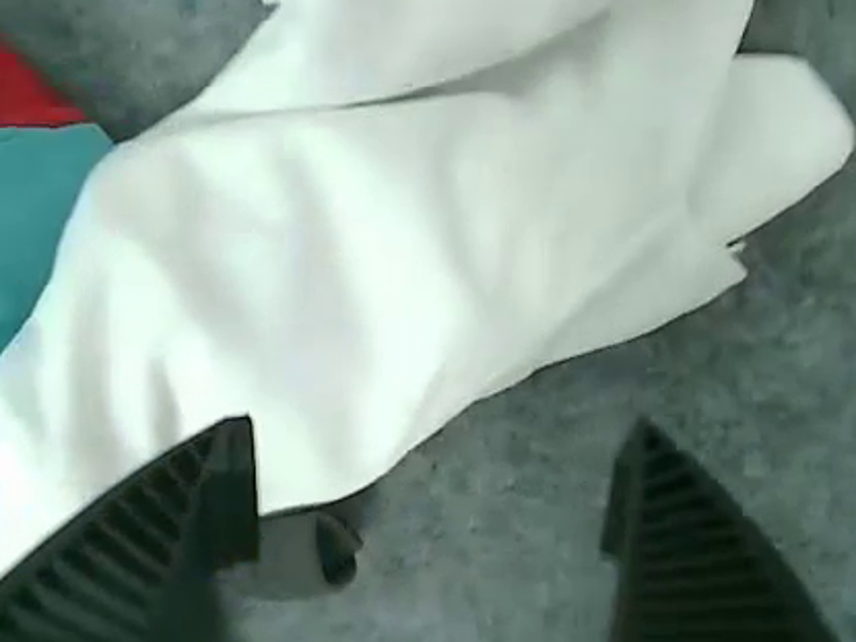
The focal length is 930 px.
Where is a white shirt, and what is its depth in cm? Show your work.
Location: (458, 184)
Opposite edges: (82, 192), (841, 103)
Apparent size = √((841 - 82)² + (192 - 103)²) = 764 px
Physical size ≈ 18.8 cm
Distance = focal length × physical size / apparent size = 930 × 18.8 / 764 = 22.9 cm
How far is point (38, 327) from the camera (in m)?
0.197
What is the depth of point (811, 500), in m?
0.257
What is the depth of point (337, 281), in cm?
21.5
